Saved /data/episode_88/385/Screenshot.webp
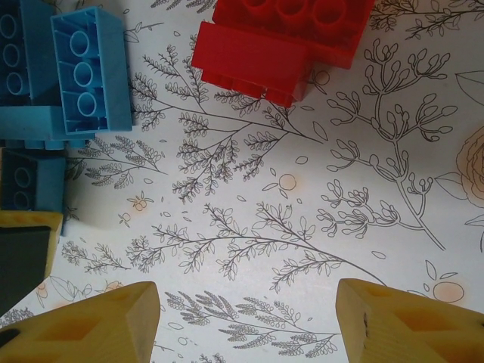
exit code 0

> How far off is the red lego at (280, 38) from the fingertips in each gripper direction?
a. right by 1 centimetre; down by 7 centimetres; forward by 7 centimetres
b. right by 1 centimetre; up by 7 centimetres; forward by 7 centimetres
b
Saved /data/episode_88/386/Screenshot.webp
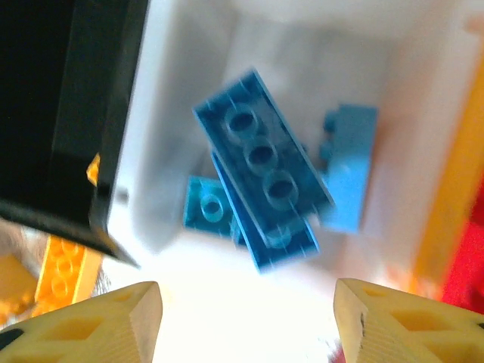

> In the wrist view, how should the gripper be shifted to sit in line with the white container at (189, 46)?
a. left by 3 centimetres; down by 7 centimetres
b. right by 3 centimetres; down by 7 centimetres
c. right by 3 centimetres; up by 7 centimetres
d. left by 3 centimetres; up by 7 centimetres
d
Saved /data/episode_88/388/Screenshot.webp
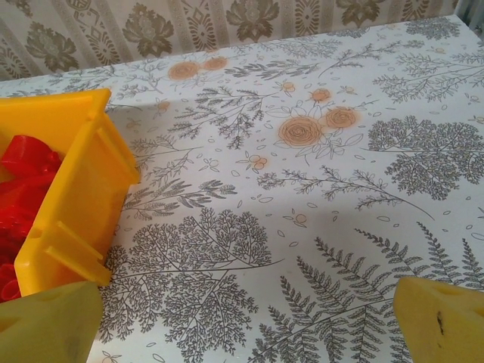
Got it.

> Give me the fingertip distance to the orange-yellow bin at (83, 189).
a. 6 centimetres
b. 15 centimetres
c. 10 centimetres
b
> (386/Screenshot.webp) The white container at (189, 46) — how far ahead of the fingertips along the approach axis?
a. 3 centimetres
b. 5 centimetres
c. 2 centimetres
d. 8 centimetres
d
